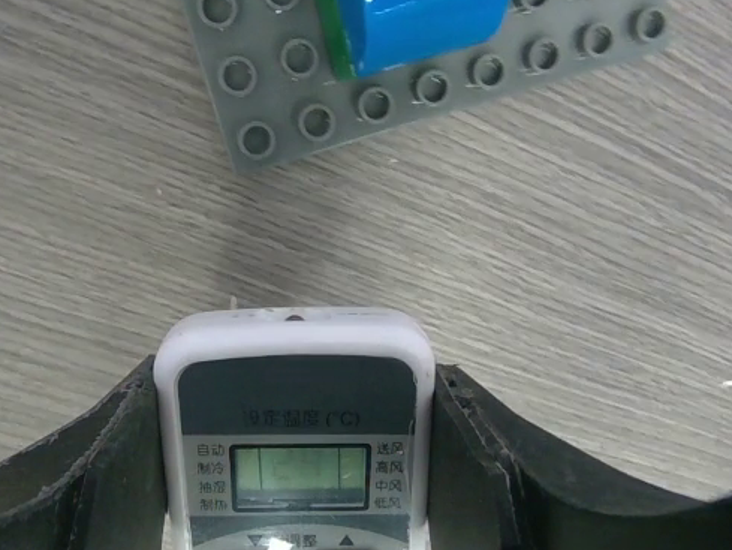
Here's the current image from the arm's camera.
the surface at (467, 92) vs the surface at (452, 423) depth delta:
6.8 centimeters
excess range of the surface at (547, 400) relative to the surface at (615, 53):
3.4 centimeters
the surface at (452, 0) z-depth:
13.4 centimeters
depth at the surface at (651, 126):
20.5 centimeters
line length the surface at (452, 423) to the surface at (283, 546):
4.5 centimeters
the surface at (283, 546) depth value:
12.6 centimeters
